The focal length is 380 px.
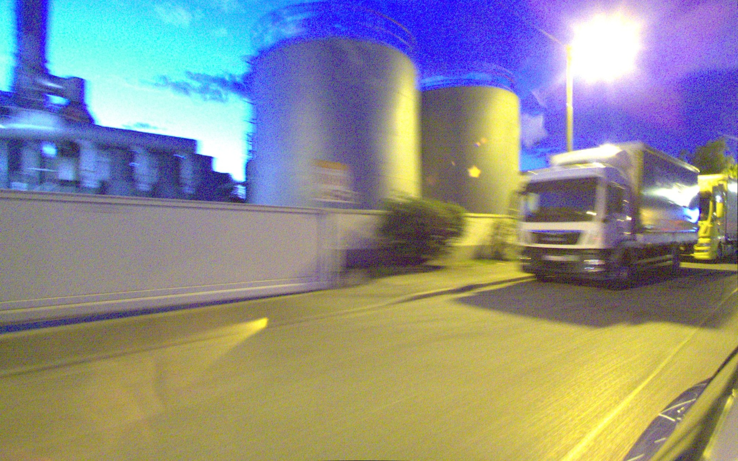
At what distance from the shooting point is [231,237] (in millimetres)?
7846

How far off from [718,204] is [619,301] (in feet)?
46.9

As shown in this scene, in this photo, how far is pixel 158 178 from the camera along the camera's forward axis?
22.7 meters

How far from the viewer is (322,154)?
12924 millimetres

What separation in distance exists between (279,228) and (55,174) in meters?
21.0

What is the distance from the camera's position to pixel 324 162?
10.7 m

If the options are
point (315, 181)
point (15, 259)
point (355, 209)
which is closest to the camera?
point (15, 259)

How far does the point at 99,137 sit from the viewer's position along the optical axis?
20.1m

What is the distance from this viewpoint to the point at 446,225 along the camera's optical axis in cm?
1204

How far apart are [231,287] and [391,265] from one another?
4611 mm

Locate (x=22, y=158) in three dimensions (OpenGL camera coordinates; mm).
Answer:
(-19390, 3719, -21643)

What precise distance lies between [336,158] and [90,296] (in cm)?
822

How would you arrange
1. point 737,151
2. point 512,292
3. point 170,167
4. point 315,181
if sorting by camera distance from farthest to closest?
point 737,151, point 170,167, point 315,181, point 512,292

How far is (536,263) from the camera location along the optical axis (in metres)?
10.3

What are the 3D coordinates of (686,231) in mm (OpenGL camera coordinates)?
(11360, -167, -13438)

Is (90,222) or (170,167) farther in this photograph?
(170,167)

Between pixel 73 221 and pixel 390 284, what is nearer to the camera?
pixel 73 221

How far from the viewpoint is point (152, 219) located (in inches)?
272

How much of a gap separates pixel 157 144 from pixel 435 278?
19.0 meters

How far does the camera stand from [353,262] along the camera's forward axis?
442 inches

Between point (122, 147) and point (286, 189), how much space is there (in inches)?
556

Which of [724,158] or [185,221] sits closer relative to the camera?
[185,221]

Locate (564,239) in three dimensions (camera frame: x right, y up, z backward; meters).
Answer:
(5.15, -0.33, -9.81)
